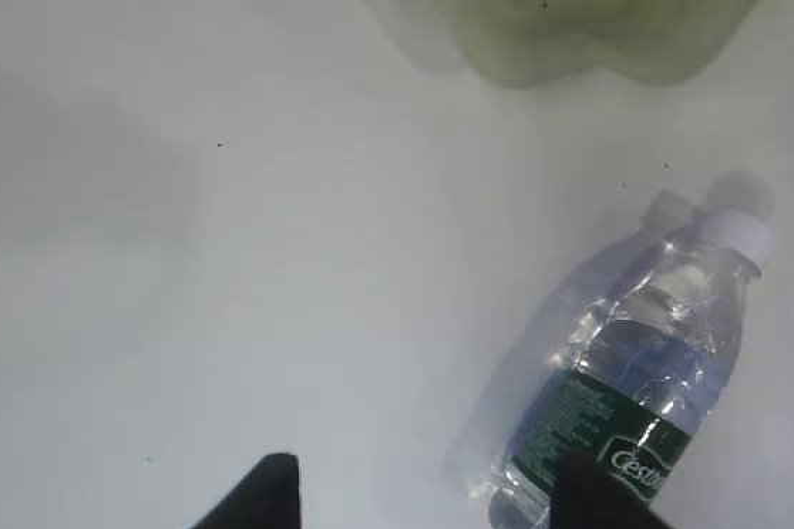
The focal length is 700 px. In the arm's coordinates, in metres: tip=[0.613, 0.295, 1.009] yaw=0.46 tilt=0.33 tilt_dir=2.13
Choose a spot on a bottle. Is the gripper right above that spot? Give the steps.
Bottle: at (646, 363)
Spot straight below the gripper: (434, 362)
Gap right in the picture ≈ 0.090 m
Gap up in the picture ≈ 0.006 m
Picture right, in the arm's axes = (cos(yaw), sin(yaw)) = (cos(0.46), sin(0.46)) = (0.896, 0.444)
Picture up, in the arm's axes = (-sin(yaw), cos(yaw)) = (-0.444, 0.896)
Move = gap right · picture right + gap up · picture up = 0.090 · (0.896, 0.444) + 0.006 · (-0.444, 0.896) = (0.078, 0.045) m
Goal = tip + move = (0.613, 0.295) + (0.078, 0.045) = (0.691, 0.340) m
Length of the move = √(0.078² + 0.045²) = 0.090 m
Lined up (within 0.02 m)? 0.090 ≥ 0.02, so no
